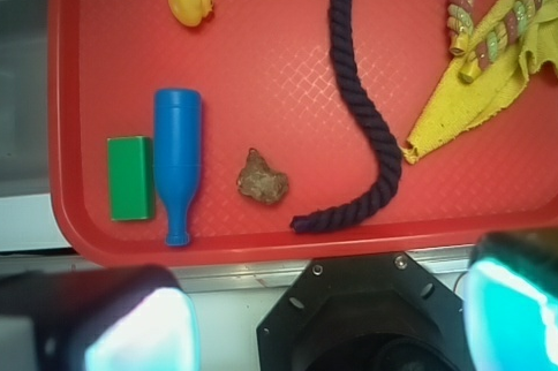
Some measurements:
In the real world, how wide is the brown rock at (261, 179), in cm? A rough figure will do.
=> about 3 centimeters
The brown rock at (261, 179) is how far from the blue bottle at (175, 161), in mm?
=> about 59 millimeters
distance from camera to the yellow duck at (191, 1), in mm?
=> about 263 millimeters
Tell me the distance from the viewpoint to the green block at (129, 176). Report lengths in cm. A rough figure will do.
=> about 27 centimeters
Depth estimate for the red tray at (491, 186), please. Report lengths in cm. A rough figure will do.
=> about 28 centimeters
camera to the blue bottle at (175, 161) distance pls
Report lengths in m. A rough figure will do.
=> about 0.25 meters
